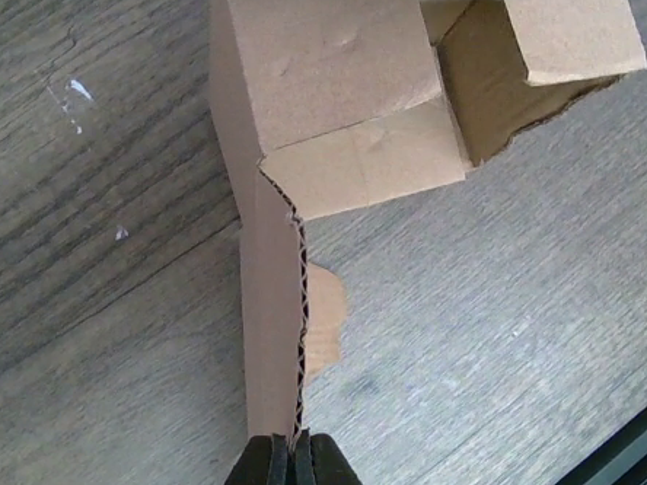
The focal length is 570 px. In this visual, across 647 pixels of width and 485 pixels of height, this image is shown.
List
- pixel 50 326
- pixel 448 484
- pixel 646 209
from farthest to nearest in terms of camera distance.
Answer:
pixel 646 209 → pixel 448 484 → pixel 50 326

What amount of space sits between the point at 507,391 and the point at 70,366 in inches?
7.42

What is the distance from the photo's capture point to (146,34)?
24.4 centimetres

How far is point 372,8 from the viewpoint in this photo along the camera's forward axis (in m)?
0.131

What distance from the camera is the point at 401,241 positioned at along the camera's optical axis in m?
0.254

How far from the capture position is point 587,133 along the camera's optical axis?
0.274m

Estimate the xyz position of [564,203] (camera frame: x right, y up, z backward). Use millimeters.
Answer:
(110, 18, -269)

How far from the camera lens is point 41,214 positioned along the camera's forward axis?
0.230 metres

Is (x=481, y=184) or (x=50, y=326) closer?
(x=50, y=326)

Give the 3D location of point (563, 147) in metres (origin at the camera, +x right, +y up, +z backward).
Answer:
(0.110, 0.044, -0.271)

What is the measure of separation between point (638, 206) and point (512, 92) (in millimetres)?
153

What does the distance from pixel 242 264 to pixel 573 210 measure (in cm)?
15.4

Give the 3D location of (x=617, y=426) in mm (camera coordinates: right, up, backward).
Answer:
(133, -84, -264)

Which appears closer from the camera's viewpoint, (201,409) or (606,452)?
(201,409)

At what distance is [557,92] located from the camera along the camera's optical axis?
0.150 m

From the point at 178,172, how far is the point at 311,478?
187 millimetres

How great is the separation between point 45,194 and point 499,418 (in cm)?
21.8

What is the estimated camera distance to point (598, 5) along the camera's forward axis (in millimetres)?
149

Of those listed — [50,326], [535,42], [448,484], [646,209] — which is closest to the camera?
[535,42]

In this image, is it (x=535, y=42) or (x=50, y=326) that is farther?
(x=50, y=326)

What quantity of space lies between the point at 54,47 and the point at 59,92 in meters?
0.020

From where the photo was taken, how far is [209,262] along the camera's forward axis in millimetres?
240

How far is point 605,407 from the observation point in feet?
0.865
